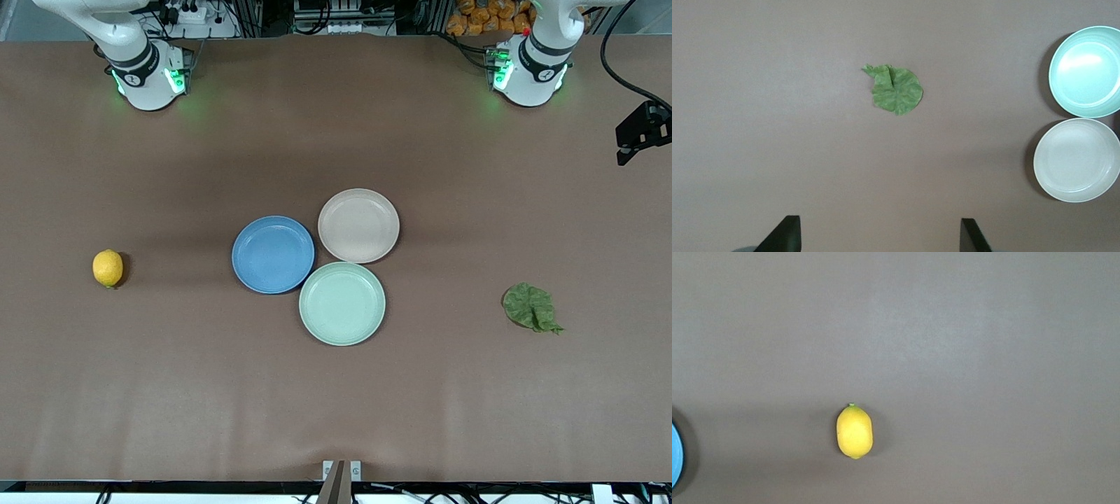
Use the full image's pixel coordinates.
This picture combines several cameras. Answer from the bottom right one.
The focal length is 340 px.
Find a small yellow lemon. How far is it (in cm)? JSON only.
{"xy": [854, 431], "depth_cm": 54.9}
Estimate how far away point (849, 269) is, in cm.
55.9
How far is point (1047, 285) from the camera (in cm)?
56.8
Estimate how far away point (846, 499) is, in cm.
62.9
